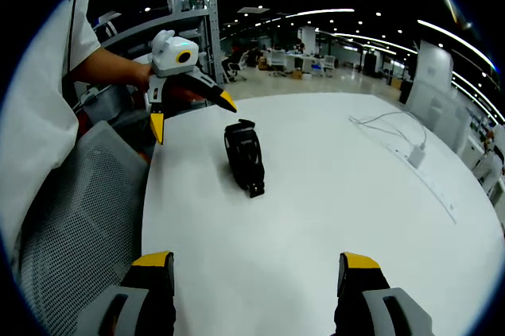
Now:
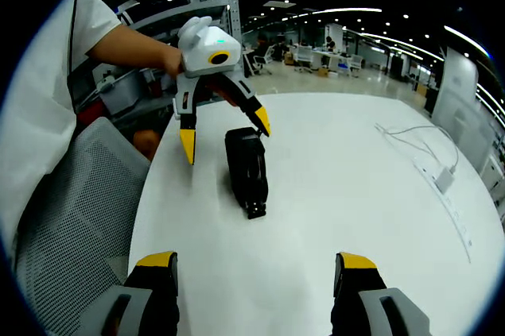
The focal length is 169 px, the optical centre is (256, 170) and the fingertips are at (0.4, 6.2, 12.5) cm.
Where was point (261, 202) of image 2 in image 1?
[260, 182]
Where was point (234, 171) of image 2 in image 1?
[233, 159]
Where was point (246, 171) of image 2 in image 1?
[248, 156]
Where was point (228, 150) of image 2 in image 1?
[227, 142]
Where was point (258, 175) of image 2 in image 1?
[256, 160]
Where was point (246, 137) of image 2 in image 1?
[243, 129]
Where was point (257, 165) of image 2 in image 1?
[255, 151]
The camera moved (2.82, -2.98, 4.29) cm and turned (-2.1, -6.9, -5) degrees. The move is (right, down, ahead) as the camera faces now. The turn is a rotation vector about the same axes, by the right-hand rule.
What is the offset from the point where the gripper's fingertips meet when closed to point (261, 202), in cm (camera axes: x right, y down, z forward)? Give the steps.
Same point in image 1: (260, 182)
Lens distortion: small
Without the rotation = (260, 182) rotated by (2.1, 6.9, 5) degrees = (280, 177)
Disparity in y = 177 - 202 = -25 px
Pixels from centre = 177 - 170 = 7 px
Depth = (focal length * move down - pixels from centre * move ahead) / disparity = (169 * (-2.98) - 7 * 4.29) / (-25) = (-503.62 - 30.03) / (-25) = -533.65 / (-25) = 21.3 cm
Right of the camera: about 0.7 cm
Down from the camera: about 4.2 cm
From the fingertips = (right, down, depth) - fingertips = (0.7, 4.2, 21.3) - (0.4, 6.2, 12.5) = (0.3, -2.0, 8.8) cm
Would closing now pinch that exact spot? no
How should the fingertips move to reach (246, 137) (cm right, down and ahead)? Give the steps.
Same point in image 1: (243, 129)
Lens distortion: small
Without the rotation = (243, 129) rotated by (2.1, 6.9, 5) degrees = (267, 122)
Disparity in x = 267 - 246 = 21 px
Pixels from centre = 267 - 256 = 11 px
Depth = (focal length * move right - pixels from centre * move ahead) / disparity = (169 * 2.82 - 11 * 4.29) / 21 = (476.58 - 47.19) / 21 = 429.39 / 21 = 20.4 cm
Right of the camera = (x - centre x) * depth / focal length = (246 - 256) * 20.4 / 169 = -1.2 cm
Down from the camera = (y - centre y) * depth / focal length = (137 - 170) * 20.4 / 169 = -4.0 cm
From the fingertips = (right, down, depth) - fingertips = (-1.2, -4.0, 20.4) - (0.4, 6.2, 12.5) = (-1.6, -10.2, 7.9) cm
Would closing now pinch that exact spot? no
